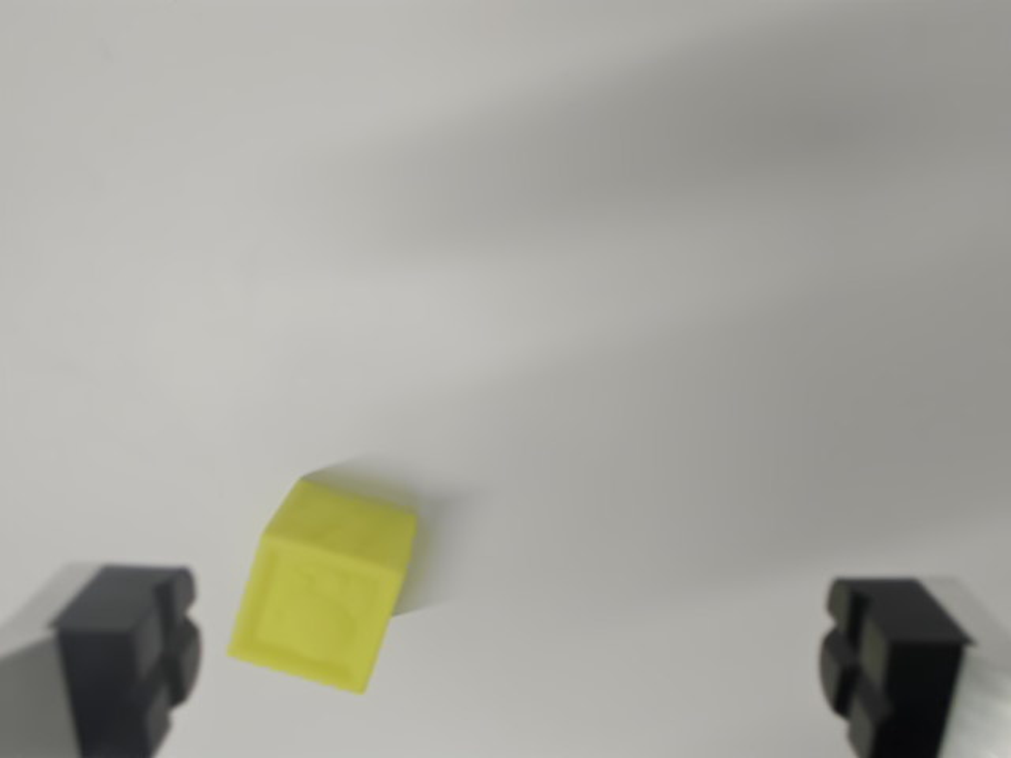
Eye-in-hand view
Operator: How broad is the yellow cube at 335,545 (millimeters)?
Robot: 53 mm
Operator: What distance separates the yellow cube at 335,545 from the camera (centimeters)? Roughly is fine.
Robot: 30 cm
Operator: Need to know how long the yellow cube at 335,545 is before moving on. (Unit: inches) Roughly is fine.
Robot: 3 in
